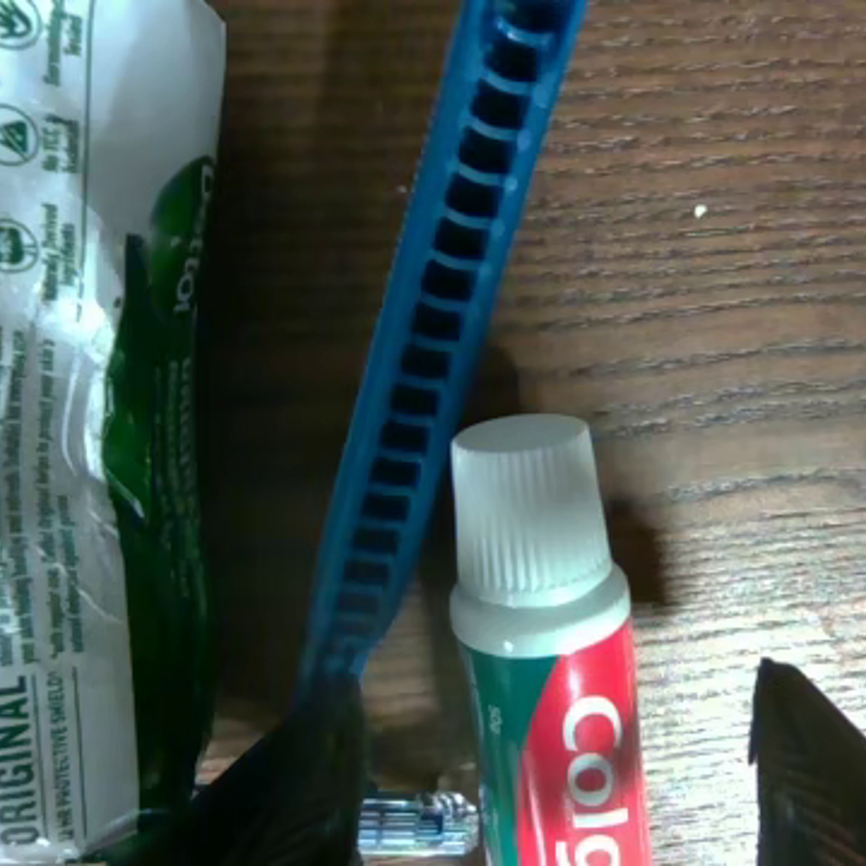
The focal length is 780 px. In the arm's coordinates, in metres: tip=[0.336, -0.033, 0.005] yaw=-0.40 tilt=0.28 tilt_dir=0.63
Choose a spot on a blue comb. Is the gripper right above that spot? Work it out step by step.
Blue comb: pixel (513, 44)
Spot straight below the gripper: (527, 717)
Gap right in the image ≈ -0.002 m
Gap up in the image ≈ 0.077 m
Image right, in the arm's axes = (cos(yaw), sin(yaw)) = (cos(-0.40), sin(-0.40)) = (0.921, -0.389)
Image up, in the arm's axes = (-sin(yaw), cos(yaw)) = (0.389, 0.921)
Move = gap right × image right + gap up × image up = -0.002 × (0.921, -0.389) + 0.077 × (0.389, 0.921) = (0.028, 0.072) m
Target = tip + move = (0.336, -0.033) + (0.028, 0.072) = (0.364, 0.039) m
Distance to move = √(0.028² + 0.072²) = 0.077 m
Lined up (within 0.02 m)? 0.077 ≥ 0.02, so no
